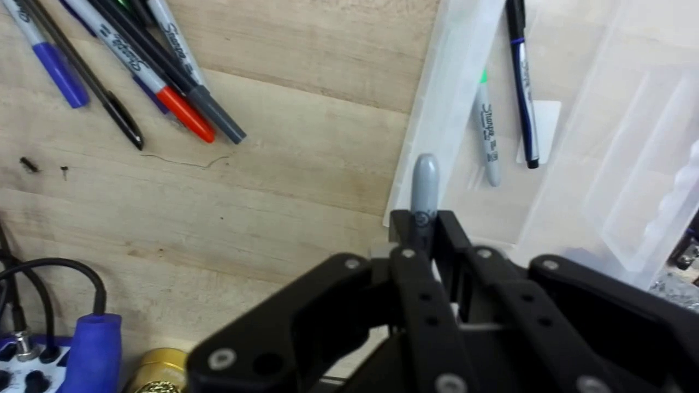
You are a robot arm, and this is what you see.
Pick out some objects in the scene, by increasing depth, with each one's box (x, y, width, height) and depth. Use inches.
- black pen: [88, 0, 158, 144]; 11.0 in
- red capped marker: [65, 0, 150, 143]; 11.7 in
- blue capped marker: [2, 0, 87, 109]; 11.7 in
- white paper piece: [516, 100, 46, 64]; 12.2 in
- black pen: [506, 0, 33, 169]; 12.3 in
- blue soldering iron handle: [59, 314, 63, 79]; 12.8 in

